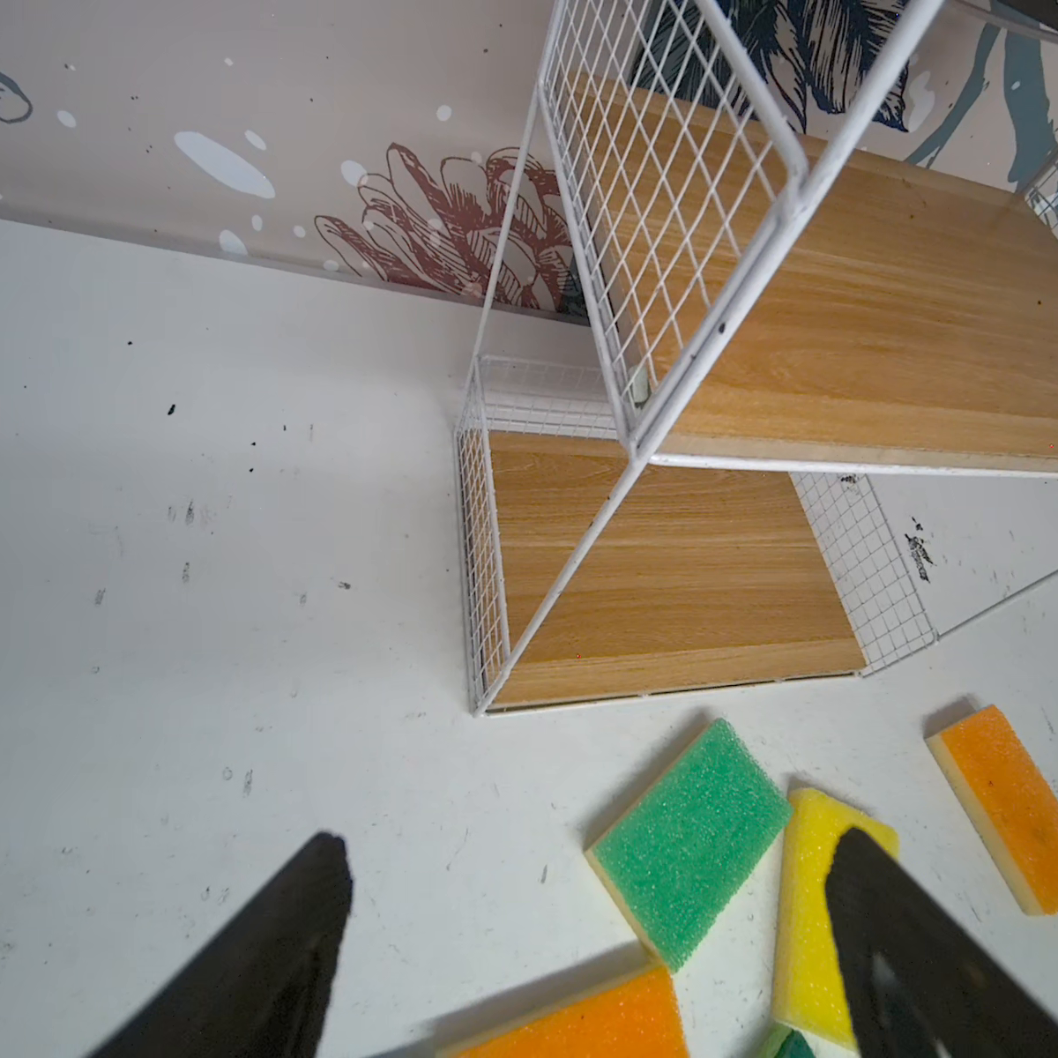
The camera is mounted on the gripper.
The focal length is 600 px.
less depth (the light green foam sponge at pixel [673, 857] vs the rectangular orange foam sponge at pixel [1043, 857]):
the light green foam sponge
distance from the rectangular orange foam sponge at pixel [1043, 857] to the light green foam sponge at pixel [673, 857]:
28.5 cm
est. length of the light green foam sponge at pixel [673, 857]:
11.6 cm
